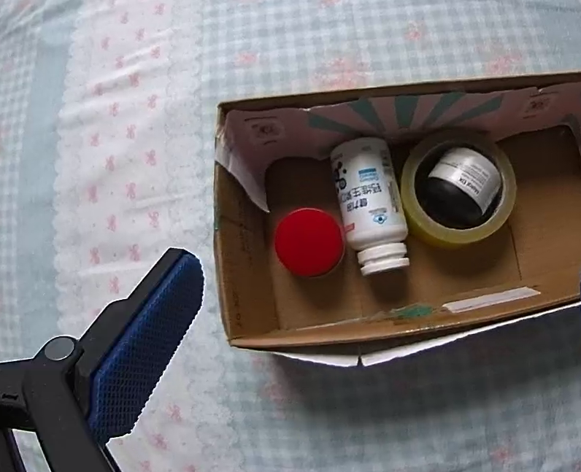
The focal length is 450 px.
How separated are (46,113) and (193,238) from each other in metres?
0.251

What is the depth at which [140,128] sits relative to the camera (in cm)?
43.9

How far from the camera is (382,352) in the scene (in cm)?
28.1

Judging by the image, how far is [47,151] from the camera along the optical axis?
46.0 cm

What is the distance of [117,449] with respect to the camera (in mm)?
395

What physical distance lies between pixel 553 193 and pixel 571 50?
0.541ft

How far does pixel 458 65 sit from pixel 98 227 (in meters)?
0.398

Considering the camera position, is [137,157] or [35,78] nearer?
[137,157]

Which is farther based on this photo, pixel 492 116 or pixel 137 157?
pixel 137 157

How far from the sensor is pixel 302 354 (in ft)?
0.947

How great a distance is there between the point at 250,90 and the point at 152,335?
14.23 inches

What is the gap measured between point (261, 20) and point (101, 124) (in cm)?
20.8

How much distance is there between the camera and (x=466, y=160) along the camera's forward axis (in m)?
0.329

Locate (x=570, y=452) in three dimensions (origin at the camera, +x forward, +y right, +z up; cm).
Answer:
(31.4, 22.7, -21.3)

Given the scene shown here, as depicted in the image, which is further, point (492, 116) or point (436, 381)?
point (436, 381)

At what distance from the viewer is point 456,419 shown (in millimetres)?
344

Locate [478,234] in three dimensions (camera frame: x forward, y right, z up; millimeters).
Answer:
(331, 145, -2)

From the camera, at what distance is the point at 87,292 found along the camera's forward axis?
424 mm

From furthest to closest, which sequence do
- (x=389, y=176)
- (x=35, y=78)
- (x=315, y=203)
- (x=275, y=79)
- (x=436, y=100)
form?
(x=35, y=78), (x=275, y=79), (x=315, y=203), (x=389, y=176), (x=436, y=100)

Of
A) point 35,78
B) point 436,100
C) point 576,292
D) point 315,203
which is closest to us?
point 576,292

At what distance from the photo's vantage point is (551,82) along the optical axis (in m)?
0.289

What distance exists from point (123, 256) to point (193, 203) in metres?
0.090

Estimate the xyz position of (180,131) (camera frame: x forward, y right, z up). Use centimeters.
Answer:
(43.0, -11.1, 9.8)
